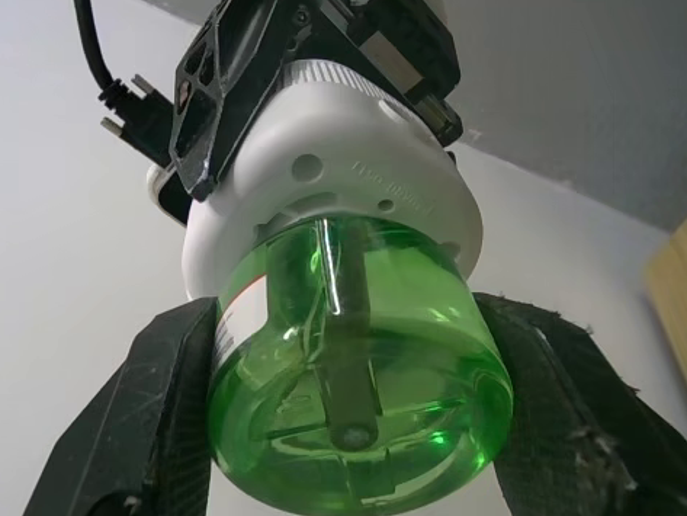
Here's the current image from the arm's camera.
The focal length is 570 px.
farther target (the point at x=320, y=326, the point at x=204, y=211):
the point at x=204, y=211
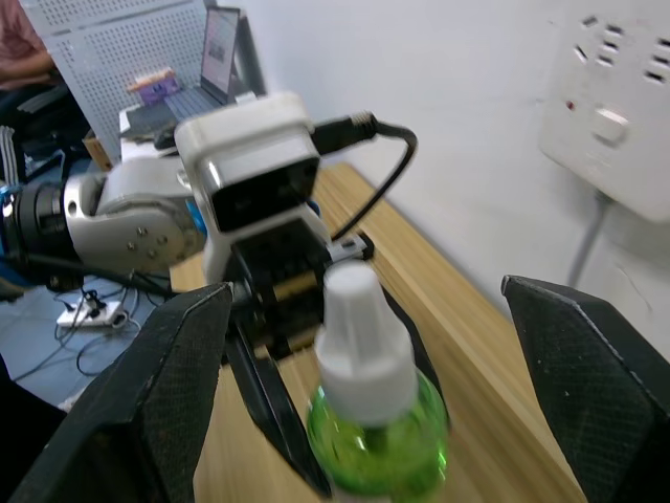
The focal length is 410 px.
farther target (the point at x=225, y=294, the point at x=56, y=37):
the point at x=56, y=37
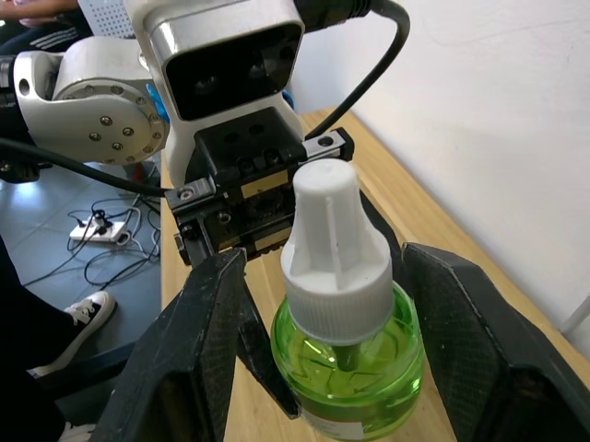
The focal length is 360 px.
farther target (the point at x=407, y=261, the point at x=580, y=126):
the point at x=580, y=126
